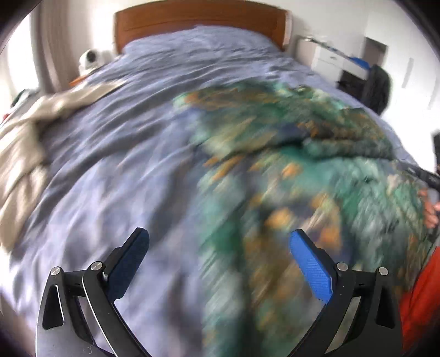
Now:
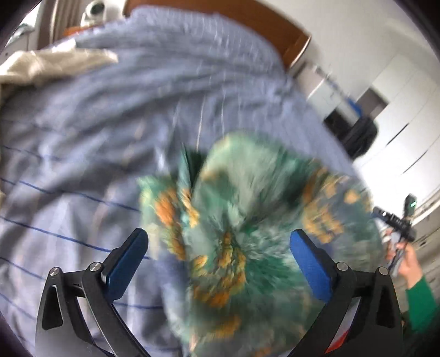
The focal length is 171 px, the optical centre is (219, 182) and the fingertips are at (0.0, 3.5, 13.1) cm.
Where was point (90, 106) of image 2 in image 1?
[111, 113]
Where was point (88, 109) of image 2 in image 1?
[110, 115]
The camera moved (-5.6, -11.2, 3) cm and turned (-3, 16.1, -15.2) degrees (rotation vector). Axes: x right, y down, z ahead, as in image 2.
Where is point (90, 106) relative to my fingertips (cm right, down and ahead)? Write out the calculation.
Match in image 1: (111, 113)
Lens distortion: too large to triangulate
Depth: about 18.0 cm
Right of the camera: about -19.0 cm
Down from the camera: about -11.2 cm
Offset = (right, down, depth) - fingertips = (-19.0, -11.2, 18.0) - (0.0, 3.5, 13.1) = (-19.0, -14.7, 4.9) cm
Between the fingers? no
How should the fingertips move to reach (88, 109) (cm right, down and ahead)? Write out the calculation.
Match in image 1: (110, 115)
Lens distortion: too large to triangulate
Depth: about 17.7 cm
Right of the camera: about -18.8 cm
Down from the camera: about -10.6 cm
Offset = (right, down, depth) - fingertips = (-18.8, -10.6, 17.7) - (0.0, 3.5, 13.1) = (-18.8, -14.1, 4.6) cm
Between the fingers? no
